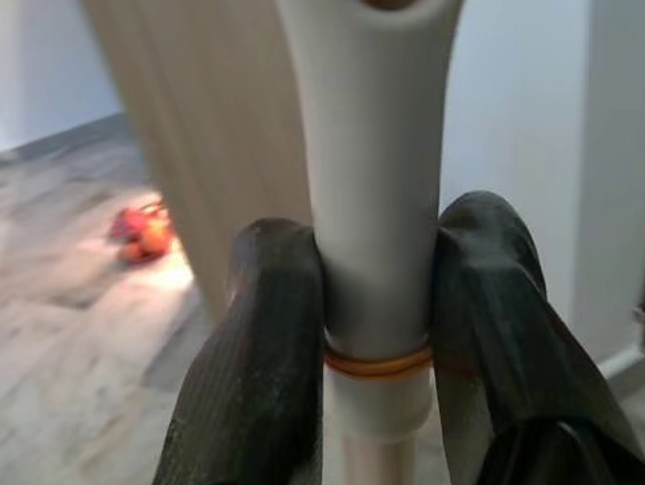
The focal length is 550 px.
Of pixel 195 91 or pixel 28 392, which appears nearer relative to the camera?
pixel 195 91

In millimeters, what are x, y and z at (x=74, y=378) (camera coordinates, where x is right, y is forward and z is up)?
(-543, 1217, -297)

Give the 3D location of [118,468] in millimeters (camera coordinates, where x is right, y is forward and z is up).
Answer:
(-359, 983, -396)

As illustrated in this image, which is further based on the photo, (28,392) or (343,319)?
(28,392)

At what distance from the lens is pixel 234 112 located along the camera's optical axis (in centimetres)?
84.8

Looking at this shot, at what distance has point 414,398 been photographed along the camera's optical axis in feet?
0.333

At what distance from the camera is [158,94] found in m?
0.807

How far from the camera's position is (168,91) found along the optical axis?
2.655 feet

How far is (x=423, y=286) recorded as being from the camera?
8.8 cm

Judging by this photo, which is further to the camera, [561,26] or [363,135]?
[561,26]

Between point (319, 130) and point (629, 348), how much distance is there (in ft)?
2.986

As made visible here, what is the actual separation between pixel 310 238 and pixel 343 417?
37mm

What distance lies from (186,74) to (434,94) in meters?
0.803

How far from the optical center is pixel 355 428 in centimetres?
10.5

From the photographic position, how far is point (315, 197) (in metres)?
0.083

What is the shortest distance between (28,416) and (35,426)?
0.044 meters

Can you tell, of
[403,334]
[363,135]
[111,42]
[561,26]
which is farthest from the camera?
[111,42]

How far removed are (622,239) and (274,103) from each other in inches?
21.56

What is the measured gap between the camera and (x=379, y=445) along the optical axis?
11.0 cm

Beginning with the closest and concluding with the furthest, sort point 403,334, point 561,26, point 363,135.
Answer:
point 363,135 → point 403,334 → point 561,26

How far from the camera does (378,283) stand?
86 mm

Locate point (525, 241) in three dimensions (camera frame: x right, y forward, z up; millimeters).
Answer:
(35, 92, 0)
